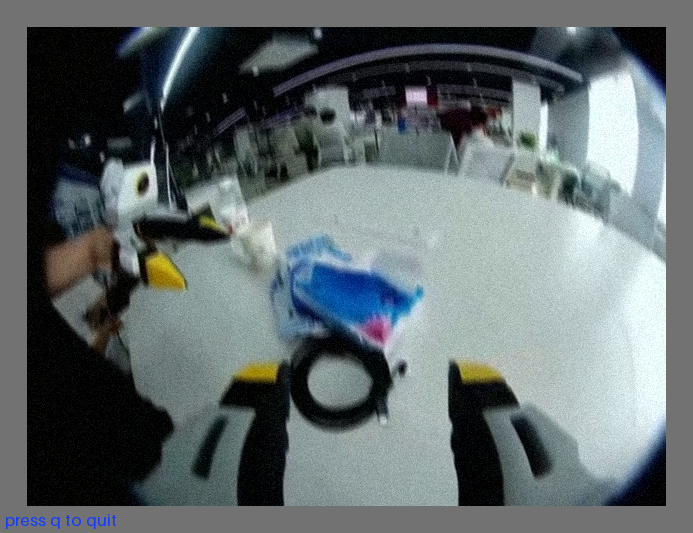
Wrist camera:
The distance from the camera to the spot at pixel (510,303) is 10.1 in.
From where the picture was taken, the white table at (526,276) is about 11.5 in away.
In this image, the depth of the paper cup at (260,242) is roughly 13.5 in.
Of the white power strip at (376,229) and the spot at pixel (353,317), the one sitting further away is the white power strip at (376,229).
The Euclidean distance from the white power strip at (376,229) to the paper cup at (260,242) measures 9.6 in.
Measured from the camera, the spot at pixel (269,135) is 159.4 in away.
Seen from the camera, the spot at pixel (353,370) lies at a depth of 8.4 in.
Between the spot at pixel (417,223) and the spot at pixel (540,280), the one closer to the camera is the spot at pixel (540,280).
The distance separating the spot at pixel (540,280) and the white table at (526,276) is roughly 1.2 in.
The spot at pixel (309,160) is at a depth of 135.8 in.
